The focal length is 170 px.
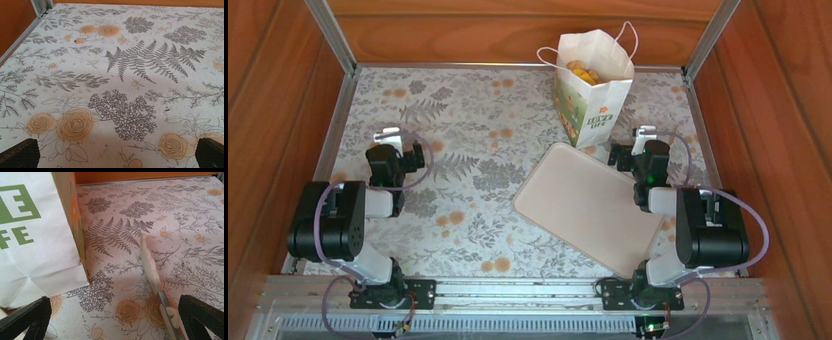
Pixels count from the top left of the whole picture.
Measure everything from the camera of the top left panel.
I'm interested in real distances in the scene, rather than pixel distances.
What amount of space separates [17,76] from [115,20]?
205 millimetres

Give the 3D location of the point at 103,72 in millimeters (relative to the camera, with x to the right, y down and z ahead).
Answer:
(-12, -16, 237)

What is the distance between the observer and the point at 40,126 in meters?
0.185

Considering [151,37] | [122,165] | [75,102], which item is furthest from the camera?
[151,37]

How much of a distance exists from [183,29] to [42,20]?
0.283 meters

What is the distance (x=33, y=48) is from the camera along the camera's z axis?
0.940 feet

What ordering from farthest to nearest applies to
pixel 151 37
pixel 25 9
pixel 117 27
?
pixel 25 9
pixel 117 27
pixel 151 37

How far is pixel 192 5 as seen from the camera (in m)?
0.396

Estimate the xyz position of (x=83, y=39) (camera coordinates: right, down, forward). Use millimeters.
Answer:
(-50, -78, 295)

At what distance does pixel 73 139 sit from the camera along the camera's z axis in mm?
172

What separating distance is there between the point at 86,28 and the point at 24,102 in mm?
183

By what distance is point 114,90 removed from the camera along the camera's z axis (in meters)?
0.213

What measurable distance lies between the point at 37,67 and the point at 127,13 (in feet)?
0.708

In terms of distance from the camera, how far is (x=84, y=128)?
180 mm

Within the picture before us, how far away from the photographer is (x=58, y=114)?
194 mm

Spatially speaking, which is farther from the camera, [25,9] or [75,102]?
[25,9]

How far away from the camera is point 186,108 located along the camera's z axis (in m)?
0.189

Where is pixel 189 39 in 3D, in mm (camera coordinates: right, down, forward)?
(130, -75, 279)

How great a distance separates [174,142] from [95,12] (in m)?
0.307

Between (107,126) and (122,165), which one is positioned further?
(107,126)

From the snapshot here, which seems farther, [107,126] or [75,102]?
[75,102]

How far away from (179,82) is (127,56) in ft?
0.289

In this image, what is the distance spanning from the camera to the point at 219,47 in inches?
10.25
